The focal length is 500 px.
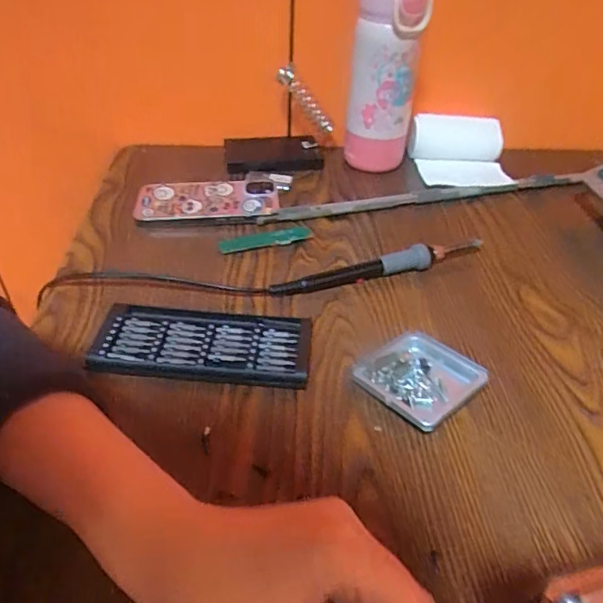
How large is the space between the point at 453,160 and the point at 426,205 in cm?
8.9

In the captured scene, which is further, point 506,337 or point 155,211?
point 155,211

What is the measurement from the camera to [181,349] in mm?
355

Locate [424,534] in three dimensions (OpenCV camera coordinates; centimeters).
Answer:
(6.7, 12.7, 27.4)

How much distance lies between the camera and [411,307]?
0.42m

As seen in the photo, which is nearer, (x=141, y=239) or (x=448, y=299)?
(x=448, y=299)

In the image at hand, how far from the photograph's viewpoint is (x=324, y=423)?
326mm

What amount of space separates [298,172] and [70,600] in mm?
435

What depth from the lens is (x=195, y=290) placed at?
16.63 inches

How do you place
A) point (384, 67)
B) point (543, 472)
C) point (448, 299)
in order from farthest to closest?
point (384, 67), point (448, 299), point (543, 472)

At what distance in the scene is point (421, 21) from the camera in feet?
1.42

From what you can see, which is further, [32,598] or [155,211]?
[155,211]

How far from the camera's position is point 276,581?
171mm

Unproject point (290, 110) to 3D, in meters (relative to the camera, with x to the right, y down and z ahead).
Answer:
(-0.012, -0.211, 0.555)

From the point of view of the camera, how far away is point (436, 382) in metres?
0.34

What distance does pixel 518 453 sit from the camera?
0.32 m

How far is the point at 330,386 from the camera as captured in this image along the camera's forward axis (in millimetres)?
349

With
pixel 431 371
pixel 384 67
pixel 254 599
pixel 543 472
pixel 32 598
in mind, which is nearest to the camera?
pixel 254 599

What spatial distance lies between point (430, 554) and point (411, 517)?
0.83 inches

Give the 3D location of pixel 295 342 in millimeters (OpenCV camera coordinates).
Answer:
(-5, 30, 364)

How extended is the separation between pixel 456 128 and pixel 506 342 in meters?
0.28

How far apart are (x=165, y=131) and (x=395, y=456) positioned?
541 mm

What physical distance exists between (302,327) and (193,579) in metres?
0.21
